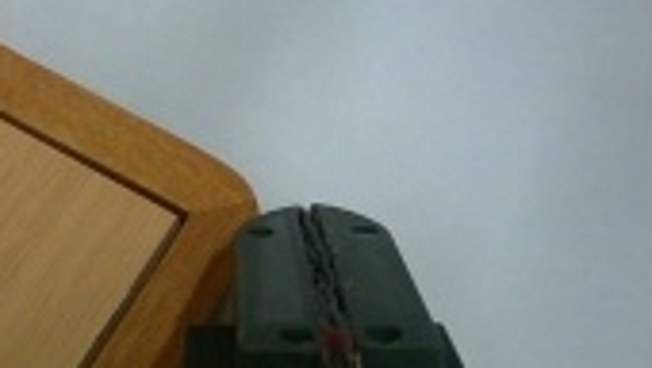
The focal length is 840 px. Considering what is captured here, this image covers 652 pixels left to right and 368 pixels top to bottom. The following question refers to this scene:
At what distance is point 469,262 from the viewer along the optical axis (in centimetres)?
12.7

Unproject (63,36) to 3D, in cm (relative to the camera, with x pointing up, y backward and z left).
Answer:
(2.4, -13.6, 4.4)

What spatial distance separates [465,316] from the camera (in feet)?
0.402

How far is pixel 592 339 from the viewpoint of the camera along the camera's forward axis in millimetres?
124

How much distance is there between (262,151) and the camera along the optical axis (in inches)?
5.14

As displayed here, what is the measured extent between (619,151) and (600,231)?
0.60 inches

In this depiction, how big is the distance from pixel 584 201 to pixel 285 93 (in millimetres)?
49

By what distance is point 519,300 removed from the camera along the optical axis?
4.91 inches

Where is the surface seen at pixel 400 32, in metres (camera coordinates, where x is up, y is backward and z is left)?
(0.025, -0.144, -0.012)

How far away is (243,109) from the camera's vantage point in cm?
13.4

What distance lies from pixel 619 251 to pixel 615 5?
0.154ft

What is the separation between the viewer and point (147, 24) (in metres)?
0.139

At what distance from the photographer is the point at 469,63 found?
0.143 m

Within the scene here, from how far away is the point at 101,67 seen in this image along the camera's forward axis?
0.439ft

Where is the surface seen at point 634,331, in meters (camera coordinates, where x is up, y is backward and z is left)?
(-0.022, -0.125, -0.044)

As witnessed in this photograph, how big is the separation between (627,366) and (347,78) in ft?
0.199
